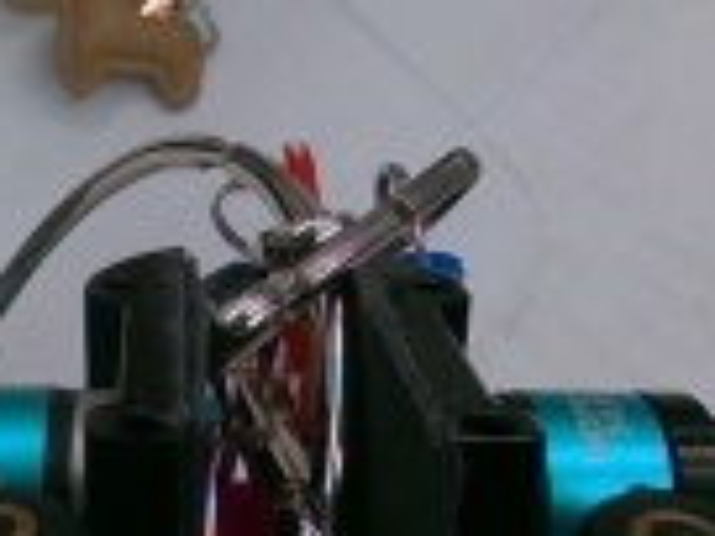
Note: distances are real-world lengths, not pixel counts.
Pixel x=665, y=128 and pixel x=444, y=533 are 24.0 cm apart.
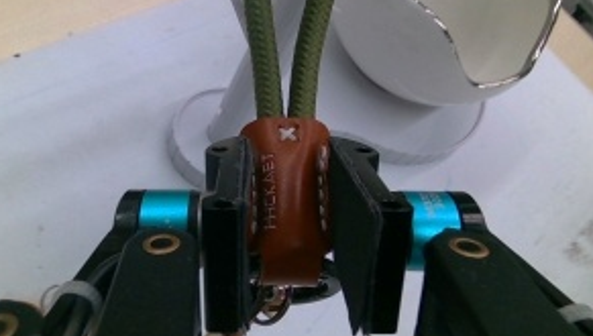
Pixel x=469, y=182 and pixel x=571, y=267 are 8.7 cm apart.
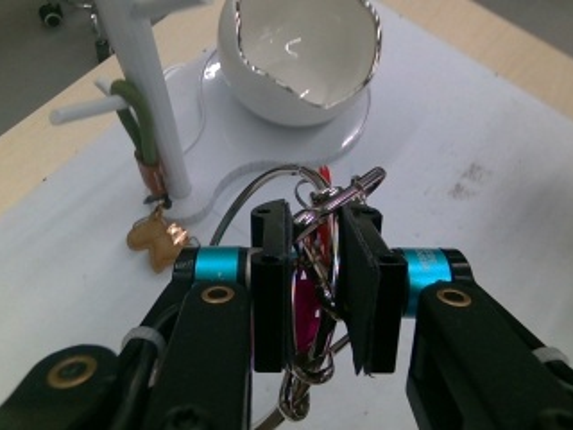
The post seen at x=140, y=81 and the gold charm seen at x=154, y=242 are 14.1 cm apart.
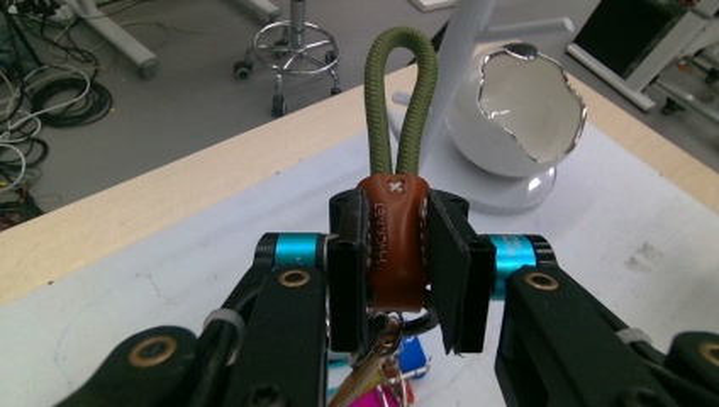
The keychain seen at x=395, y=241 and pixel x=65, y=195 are 122.2 cm apart.
